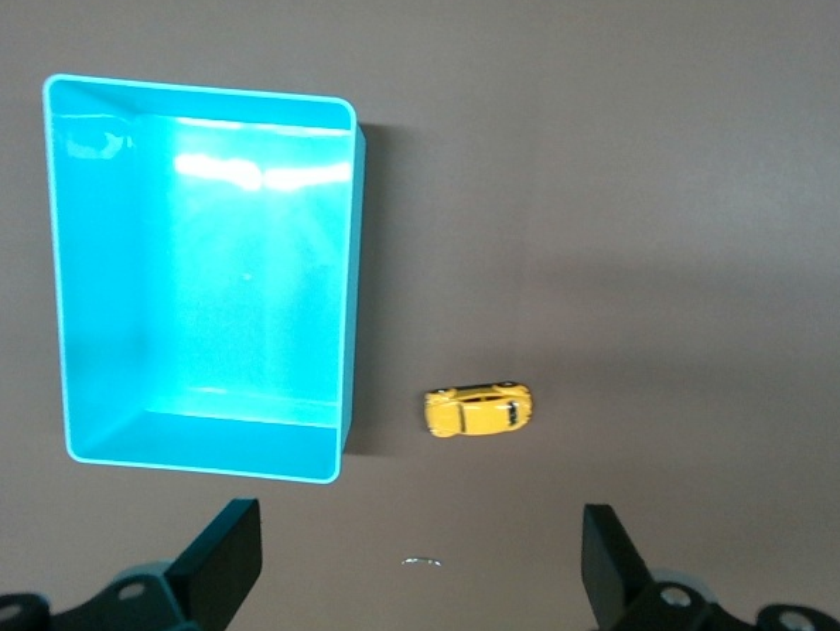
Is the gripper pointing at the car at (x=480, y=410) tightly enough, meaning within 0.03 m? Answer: no
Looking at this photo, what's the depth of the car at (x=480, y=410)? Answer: approximately 0.537 m
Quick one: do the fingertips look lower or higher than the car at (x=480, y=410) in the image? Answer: lower
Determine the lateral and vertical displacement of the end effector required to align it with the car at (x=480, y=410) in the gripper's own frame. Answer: right 0.032 m, down 0.052 m
